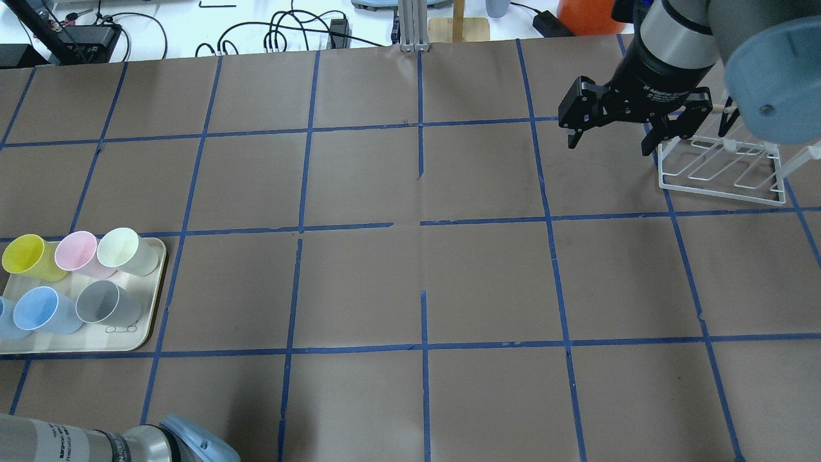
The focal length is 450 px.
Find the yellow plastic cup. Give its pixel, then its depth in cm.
(27, 254), 84.8 cm
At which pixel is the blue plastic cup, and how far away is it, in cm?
(39, 308), 80.3 cm
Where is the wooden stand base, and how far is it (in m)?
(457, 27), 1.139 m
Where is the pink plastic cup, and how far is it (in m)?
(77, 251), 0.850 m
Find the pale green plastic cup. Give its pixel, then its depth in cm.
(122, 248), 85.0 cm
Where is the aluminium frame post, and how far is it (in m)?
(414, 14), 0.971 m
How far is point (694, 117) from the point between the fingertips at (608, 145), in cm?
10.3
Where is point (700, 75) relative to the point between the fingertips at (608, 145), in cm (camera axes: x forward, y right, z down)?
-15.9, 1.5, -3.4
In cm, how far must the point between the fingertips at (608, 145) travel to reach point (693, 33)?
21.3
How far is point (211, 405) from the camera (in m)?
0.766
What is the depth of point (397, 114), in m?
0.996
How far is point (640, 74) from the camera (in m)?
0.423
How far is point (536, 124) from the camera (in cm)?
95.9
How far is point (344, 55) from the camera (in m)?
1.087
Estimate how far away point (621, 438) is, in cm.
71.2
